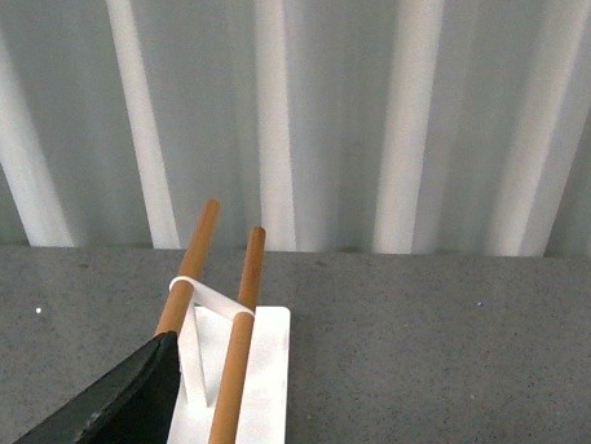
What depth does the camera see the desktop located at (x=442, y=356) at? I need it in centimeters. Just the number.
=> 49.2
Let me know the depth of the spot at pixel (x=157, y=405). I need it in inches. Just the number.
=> 3.5
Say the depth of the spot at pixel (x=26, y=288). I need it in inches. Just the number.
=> 23.6
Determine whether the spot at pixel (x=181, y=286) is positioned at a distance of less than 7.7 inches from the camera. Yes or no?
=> No.
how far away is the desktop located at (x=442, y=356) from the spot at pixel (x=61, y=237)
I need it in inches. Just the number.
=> 19.1
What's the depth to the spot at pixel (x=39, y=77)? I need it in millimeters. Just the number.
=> 580
